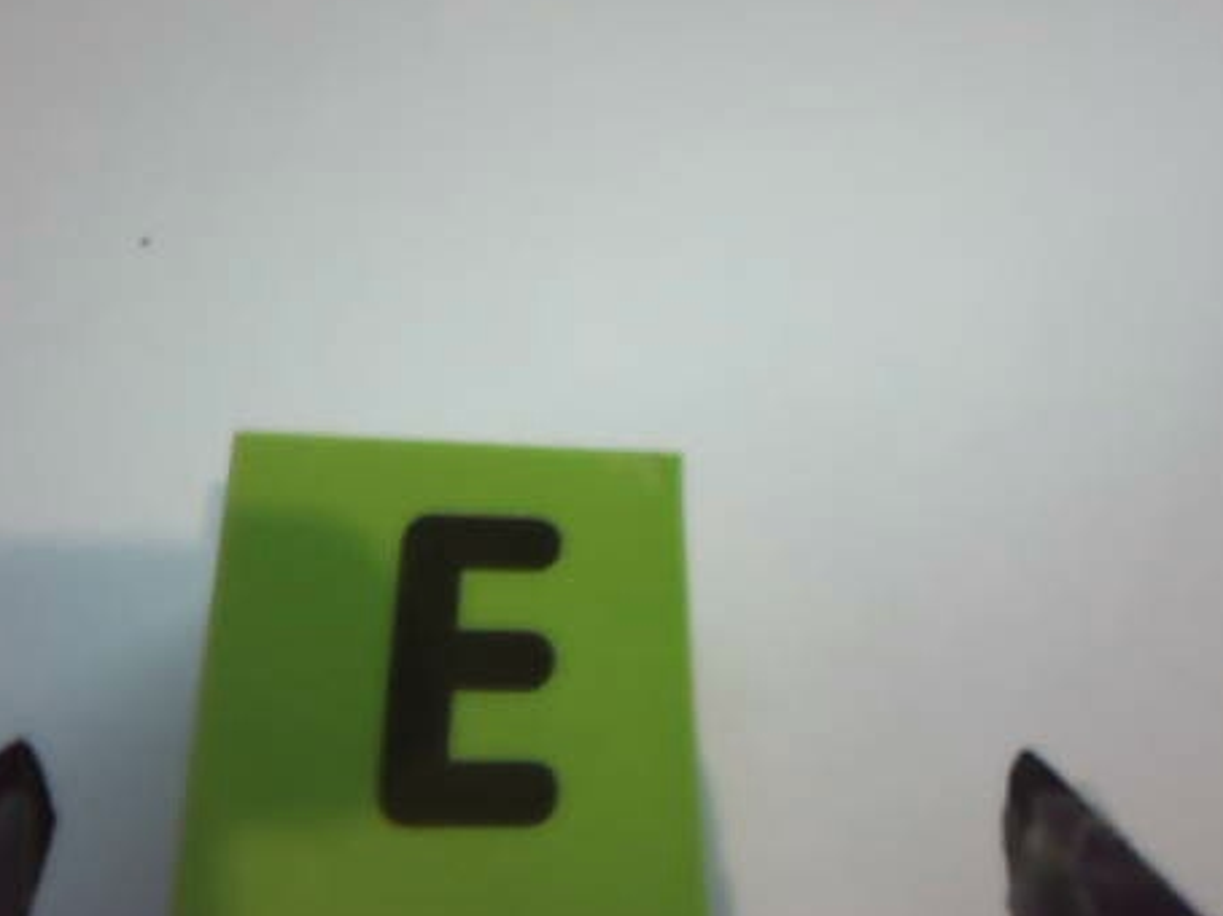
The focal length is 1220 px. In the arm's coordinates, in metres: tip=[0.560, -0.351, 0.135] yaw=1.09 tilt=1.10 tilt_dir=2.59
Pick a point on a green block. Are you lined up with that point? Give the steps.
Green block: at (343, 825)
Where the gripper would land if lowered vertically: (499, 851)
Offset right in the image: about -0.014 m
Offset up in the image: about 0.002 m
Image right, in the arm's axes = (cos(yaw), sin(yaw)) = (cos(1.09), sin(1.09)) = (0.462, 0.887)
Image up, in the arm's axes = (-sin(yaw), cos(yaw)) = (-0.887, 0.462)
Move = offset right * image right + offset up * image up = -0.014 * (0.462, 0.887) + 0.002 * (-0.887, 0.462) = (-0.008, -0.011) m
New position = tip + move = (0.560, -0.351) + (-0.008, -0.011) = (0.552, -0.362) m
Distance to move = sqrt((-0.008)^2 + (-0.011)^2) = 0.014 m
Lined up (within 0.02 m)? 0.014 < 0.02, so yes
